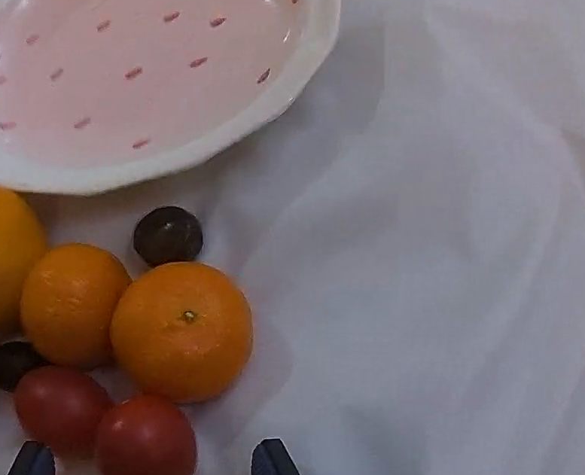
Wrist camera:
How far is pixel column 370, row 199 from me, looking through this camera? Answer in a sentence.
It's about 6.2 in away.

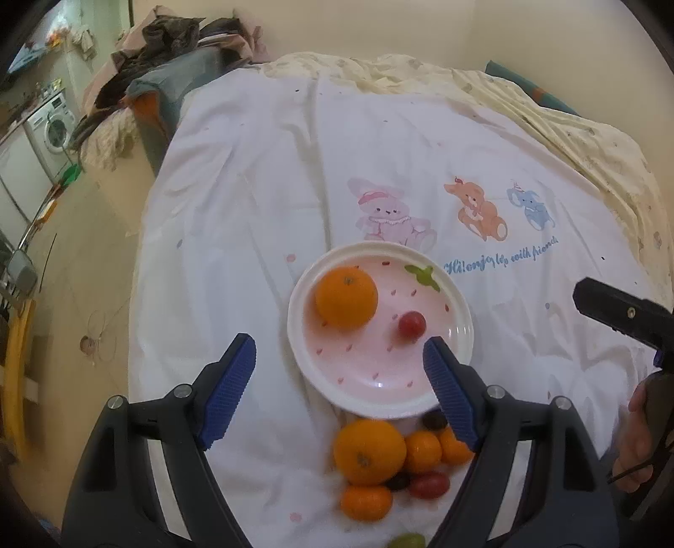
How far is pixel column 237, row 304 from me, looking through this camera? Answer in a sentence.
It's about 9.9 in away.

